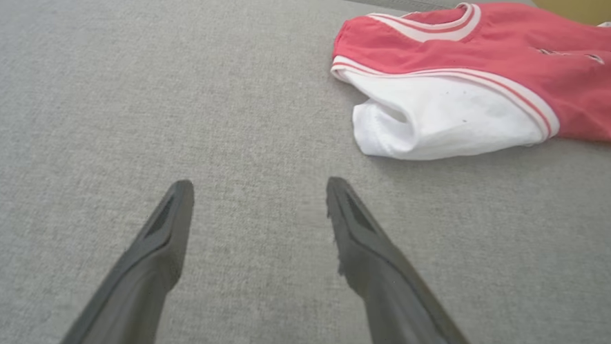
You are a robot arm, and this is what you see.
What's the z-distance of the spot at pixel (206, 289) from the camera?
Roughly 13.6 cm.

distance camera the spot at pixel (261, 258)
Roughly 14.9 cm.

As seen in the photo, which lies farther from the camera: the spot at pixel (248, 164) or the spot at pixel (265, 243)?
The spot at pixel (248, 164).

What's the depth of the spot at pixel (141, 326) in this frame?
Roughly 6.4 cm.

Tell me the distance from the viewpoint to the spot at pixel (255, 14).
Roughly 29.6 cm.

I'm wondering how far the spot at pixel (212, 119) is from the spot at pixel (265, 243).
Roughly 8.2 cm.

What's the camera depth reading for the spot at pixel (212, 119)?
Roughly 19.2 cm.

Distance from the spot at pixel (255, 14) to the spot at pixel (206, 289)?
Roughly 24.9 cm.

